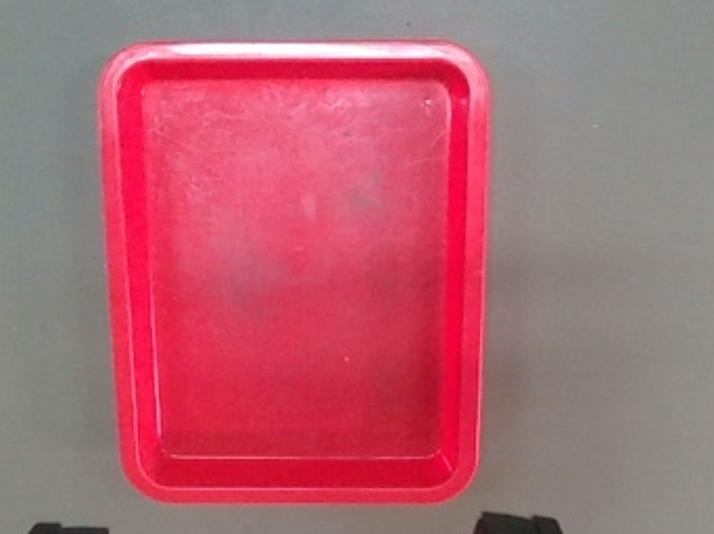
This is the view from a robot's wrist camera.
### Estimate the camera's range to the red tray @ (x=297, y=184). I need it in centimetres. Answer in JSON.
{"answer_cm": 58.3}

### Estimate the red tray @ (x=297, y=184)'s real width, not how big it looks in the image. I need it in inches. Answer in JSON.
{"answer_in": 10.4}

